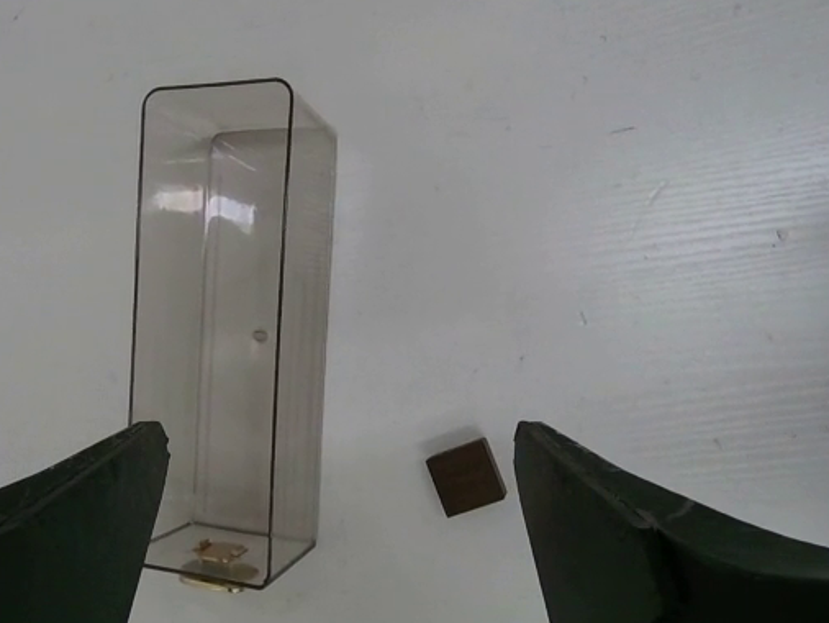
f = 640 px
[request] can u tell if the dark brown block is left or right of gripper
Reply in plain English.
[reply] For the dark brown block, it's right.
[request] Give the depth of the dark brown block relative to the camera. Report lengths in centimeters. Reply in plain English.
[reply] 30.7 centimetres from the camera.
